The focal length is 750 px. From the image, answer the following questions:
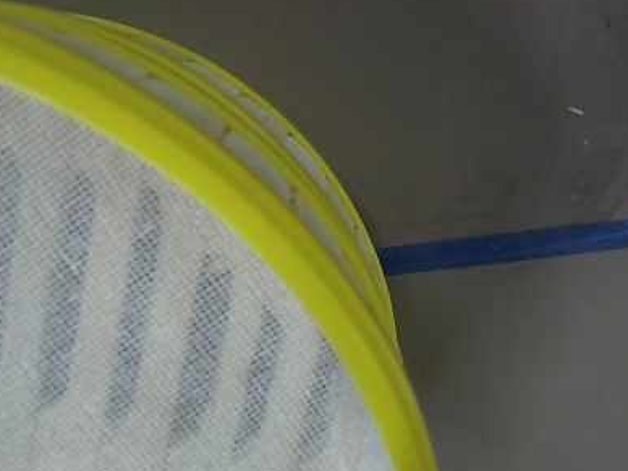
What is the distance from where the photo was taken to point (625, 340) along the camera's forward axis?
0.827 ft

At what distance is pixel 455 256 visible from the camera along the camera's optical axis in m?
0.248

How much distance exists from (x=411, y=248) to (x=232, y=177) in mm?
138

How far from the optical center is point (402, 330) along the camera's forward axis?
25.4cm

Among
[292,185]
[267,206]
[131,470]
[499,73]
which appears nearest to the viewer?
[267,206]

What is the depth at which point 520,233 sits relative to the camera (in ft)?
0.803

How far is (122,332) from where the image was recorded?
0.155 m

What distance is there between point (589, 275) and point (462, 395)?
0.200ft

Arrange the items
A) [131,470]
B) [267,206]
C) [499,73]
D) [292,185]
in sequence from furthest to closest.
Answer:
[499,73], [131,470], [292,185], [267,206]

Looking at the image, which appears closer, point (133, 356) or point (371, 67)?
point (133, 356)

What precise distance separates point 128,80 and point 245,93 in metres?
0.101

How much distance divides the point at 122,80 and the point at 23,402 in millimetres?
78

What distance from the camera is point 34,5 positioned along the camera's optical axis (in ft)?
0.770

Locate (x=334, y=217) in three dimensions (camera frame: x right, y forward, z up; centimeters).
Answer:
(0.4, 16.0, 0.4)

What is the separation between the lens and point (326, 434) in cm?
15.5

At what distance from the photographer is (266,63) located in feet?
0.775

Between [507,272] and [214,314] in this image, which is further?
[507,272]

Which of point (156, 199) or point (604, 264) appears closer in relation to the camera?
point (156, 199)

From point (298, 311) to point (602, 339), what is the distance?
14.7 cm

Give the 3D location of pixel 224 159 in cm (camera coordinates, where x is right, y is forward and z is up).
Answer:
(-1.4, 11.9, 1.2)

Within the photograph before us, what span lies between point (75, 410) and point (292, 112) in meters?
0.118

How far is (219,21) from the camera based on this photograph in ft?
0.767

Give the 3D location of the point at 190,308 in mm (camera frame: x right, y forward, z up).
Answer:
(-25, 153, -15)
